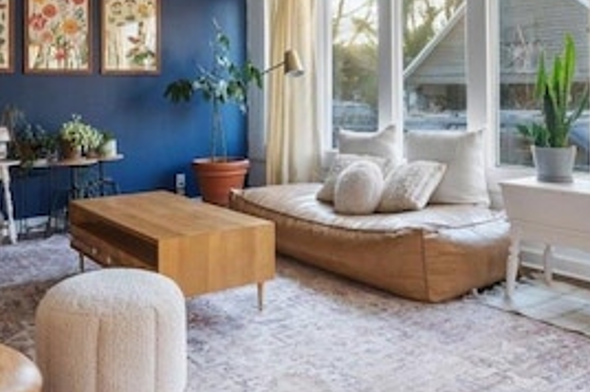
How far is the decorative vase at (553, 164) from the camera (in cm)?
318.2
